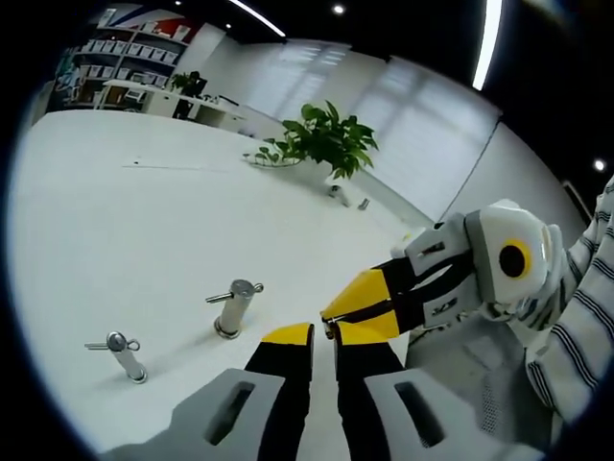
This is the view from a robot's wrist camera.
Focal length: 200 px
- Does the camera see the spot at (x=229, y=97) from a shorter distance than the spot at (x=289, y=132)? Write 1 for yes and 0 for no.
- 0
- Estimate the real-world distance between the spot at (x=379, y=144) and the spot at (x=414, y=111). In centimeters, please.
- 68 cm
- Distance from the spot at (x=289, y=132) to the spot at (x=171, y=180)? In centimeters, please.
- 52 cm
- Find the distance between the spot at (x=319, y=85) and the spot at (x=229, y=97). In centimeters, please.
- 221 cm
- Of the spot at (x=414, y=111) and the spot at (x=344, y=93), which lies nearer to the camera?
- The spot at (x=414, y=111)
- Tell me the distance from the camera to the spot at (x=171, y=180). In centimeters, please.
- 30 cm
- Give the depth of the spot at (x=379, y=144) relative to the camera. In centimeters, please.
- 228 cm
